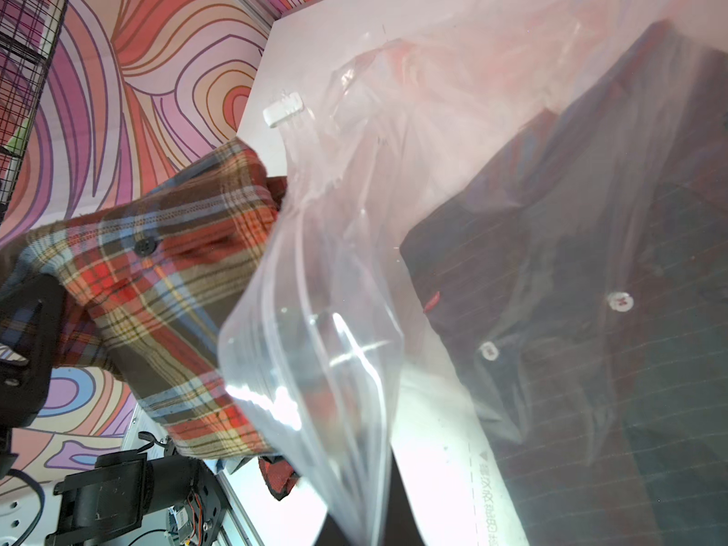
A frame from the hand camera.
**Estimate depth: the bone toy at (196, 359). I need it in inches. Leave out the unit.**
Can't see any bone toy

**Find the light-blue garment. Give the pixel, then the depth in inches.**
Not in frame

**For this image, determine the depth of point (194, 385). I need it in inches. Leave out the unit.**
8.3

**What's the distance to point (503, 148) from the camera position, in inches? Leave out the unit.**
9.9

